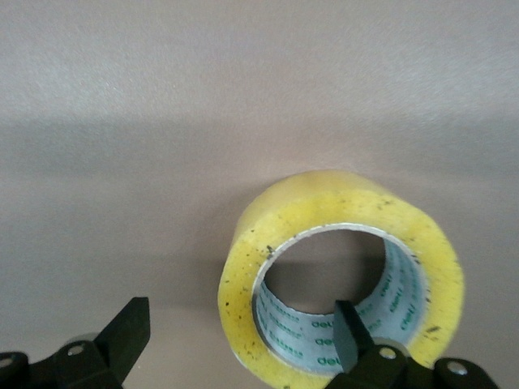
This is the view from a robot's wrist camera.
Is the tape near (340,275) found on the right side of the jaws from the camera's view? Yes
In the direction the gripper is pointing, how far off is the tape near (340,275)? 2.6 cm
